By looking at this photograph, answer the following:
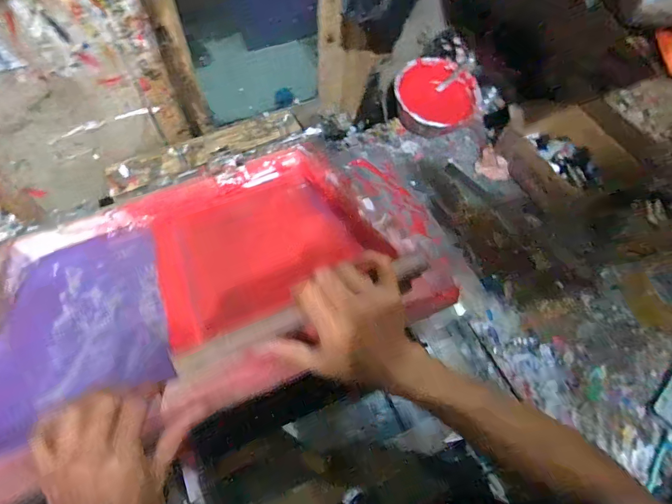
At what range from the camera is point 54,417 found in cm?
29.1

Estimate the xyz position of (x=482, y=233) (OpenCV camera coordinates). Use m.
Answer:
(0.275, -0.035, 0.728)

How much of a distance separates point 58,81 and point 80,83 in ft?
0.100

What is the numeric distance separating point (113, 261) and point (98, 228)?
98 mm

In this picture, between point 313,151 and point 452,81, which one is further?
point 452,81

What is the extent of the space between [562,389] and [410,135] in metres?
0.555

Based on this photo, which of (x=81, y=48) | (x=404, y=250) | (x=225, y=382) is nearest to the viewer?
(x=225, y=382)

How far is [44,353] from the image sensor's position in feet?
1.489

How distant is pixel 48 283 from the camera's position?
1.808 feet

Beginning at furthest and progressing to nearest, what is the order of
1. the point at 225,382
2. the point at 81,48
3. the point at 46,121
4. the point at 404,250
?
the point at 46,121
the point at 81,48
the point at 404,250
the point at 225,382

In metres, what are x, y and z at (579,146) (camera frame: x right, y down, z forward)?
(0.504, -0.219, 0.809)

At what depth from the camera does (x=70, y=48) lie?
56.6cm

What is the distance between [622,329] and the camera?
2.087 feet

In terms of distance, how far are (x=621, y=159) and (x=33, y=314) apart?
101.9 centimetres

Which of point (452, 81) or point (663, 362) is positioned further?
point (452, 81)

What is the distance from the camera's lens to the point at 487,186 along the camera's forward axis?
2.552ft

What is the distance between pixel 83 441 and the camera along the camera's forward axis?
0.283 meters

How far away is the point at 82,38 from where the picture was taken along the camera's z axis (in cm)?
56.3

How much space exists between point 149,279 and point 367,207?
333 mm

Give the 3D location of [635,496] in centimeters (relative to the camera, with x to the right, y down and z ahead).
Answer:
(27.8, 22.7, 36.4)

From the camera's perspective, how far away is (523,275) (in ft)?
2.264

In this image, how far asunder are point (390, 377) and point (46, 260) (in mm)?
574

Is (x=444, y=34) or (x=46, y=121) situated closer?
(x=46, y=121)
